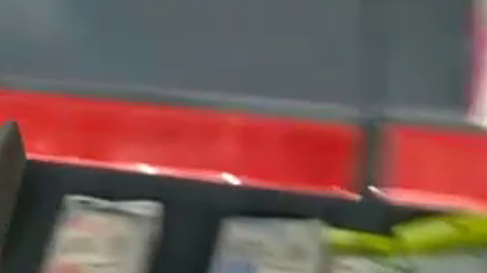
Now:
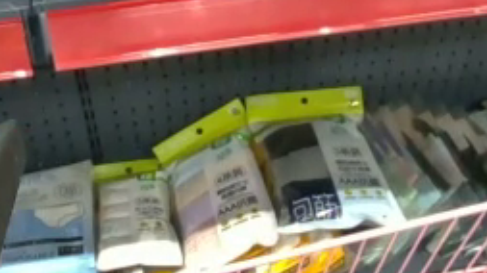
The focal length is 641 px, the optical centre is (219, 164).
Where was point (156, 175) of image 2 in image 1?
[393, 262]
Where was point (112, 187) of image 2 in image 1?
[342, 261]
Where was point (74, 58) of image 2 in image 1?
[411, 191]
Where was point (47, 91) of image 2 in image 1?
hidden
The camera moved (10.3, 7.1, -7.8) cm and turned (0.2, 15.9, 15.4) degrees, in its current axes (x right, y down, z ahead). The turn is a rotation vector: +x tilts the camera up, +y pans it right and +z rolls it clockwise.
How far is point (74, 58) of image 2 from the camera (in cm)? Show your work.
Same point in image 1: (411, 191)
Lens distortion: small
Corrected for the turn = (411, 191) rotated by (-0.2, -15.9, -15.4) degrees = (230, 166)
Shift in x = 230 − 74 = 156 px
Pixels from centre = 230 − 219 = 11 px
Depth = (focal length × move right − pixels from centre × move ahead) ÷ shift = (641 × 10.3 − 11 × (-7.8)) ÷ 156 = (6602.3 − (-85.8)) ÷ 156 = 6688.1 ÷ 156 = 42.9 cm
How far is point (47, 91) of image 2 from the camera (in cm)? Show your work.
Same point in image 1: hidden, so can't triangulate
Depth ≈ 81.3 cm
